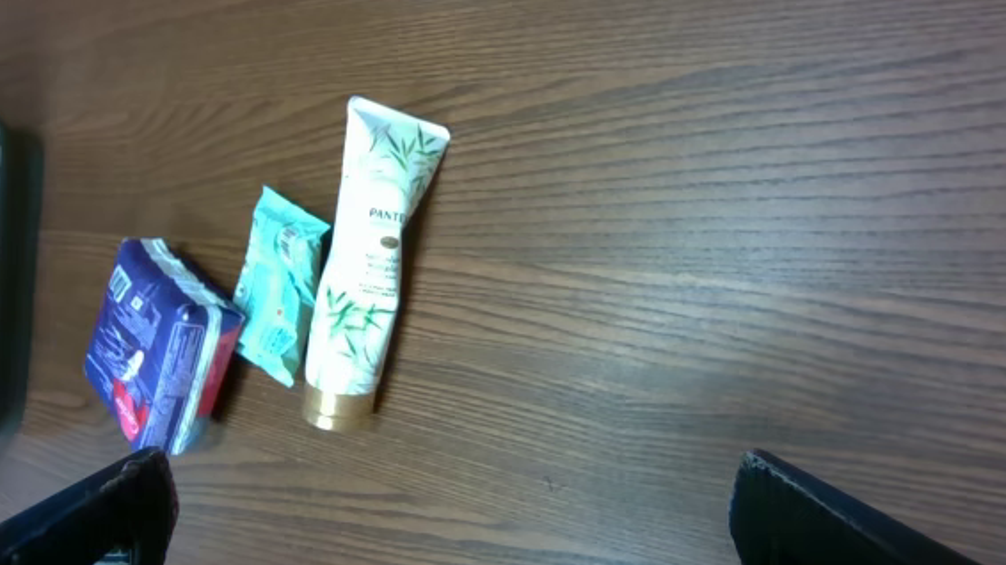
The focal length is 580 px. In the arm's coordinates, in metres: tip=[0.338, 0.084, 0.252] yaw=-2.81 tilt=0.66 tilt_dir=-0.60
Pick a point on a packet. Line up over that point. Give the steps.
Packet: at (274, 295)
Where the gripper would land: (643, 366)
Error right in the picture ≈ -0.256 m
Error up in the picture ≈ 0.044 m
Picture right, in the arm's axes = (cos(yaw), sin(yaw)) = (cos(-2.81), sin(-2.81)) = (-0.946, -0.326)
Picture up, in the arm's axes = (-sin(yaw), cos(yaw)) = (0.326, -0.946)
Move = error right × picture right + error up × picture up = -0.256 × (-0.946, -0.326) + 0.044 × (0.326, -0.946) = (0.257, 0.042) m
Goal = tip + move = (0.338, 0.084) + (0.257, 0.042) = (0.595, 0.126) m
Length of the move = √(0.257² + 0.042²) = 0.260 m
Lined up before the move (within 0.02 m)? 0.260 ≥ 0.02, so no
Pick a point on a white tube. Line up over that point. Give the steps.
White tube: at (393, 144)
Where the gripper would land: (643, 366)
Error right in the picture ≈ -0.143 m
Error up in the picture ≈ 0.138 m
Picture right, in the arm's axes = (cos(yaw), sin(yaw)) = (cos(-2.81), sin(-2.81)) = (-0.946, -0.326)
Picture up, in the arm's axes = (-sin(yaw), cos(yaw)) = (0.326, -0.946)
Move = error right × picture right + error up × picture up = -0.143 × (-0.946, -0.326) + 0.138 × (0.326, -0.946) = (0.180, -0.084) m
Goal = tip + move = (0.338, 0.084) + (0.180, -0.084) = (0.518, 0.000) m
Length of the move = √(0.180² + (-0.084)²) = 0.199 m
Lined up before the move (within 0.02 m)? 0.199 ≥ 0.02, so no
